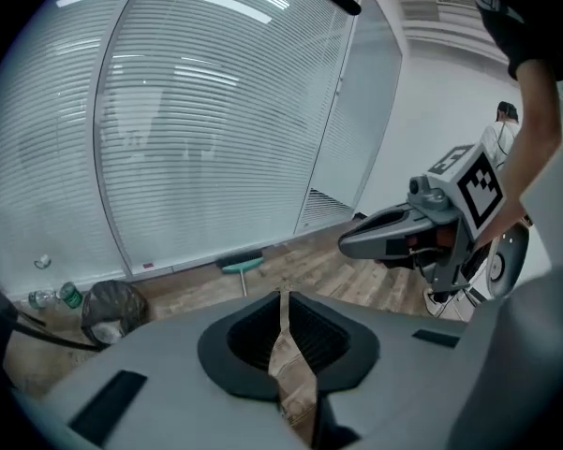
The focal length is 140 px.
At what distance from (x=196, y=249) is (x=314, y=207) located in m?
0.879

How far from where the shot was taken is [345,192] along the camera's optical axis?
4.381ft

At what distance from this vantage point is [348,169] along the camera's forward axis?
3.821 ft

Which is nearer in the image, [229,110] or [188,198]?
[229,110]

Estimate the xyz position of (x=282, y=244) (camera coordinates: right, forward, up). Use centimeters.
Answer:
(0.7, 102.8, -14.5)

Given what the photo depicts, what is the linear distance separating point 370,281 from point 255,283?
80.4 cm

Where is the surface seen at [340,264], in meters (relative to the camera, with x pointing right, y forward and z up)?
(0.434, 0.975, -0.293)

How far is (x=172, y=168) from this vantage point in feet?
1.442

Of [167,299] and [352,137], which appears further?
[352,137]

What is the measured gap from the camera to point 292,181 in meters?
0.836

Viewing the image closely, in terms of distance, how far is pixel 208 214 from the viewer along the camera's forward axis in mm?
628

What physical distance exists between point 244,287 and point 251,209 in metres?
0.414

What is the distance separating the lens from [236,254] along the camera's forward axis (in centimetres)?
82.8

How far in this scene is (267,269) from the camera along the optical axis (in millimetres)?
801

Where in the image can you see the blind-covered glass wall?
(220,124)

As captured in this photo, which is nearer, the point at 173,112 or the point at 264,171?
the point at 173,112

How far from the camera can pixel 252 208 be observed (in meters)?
0.767

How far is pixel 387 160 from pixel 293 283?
1.784 m
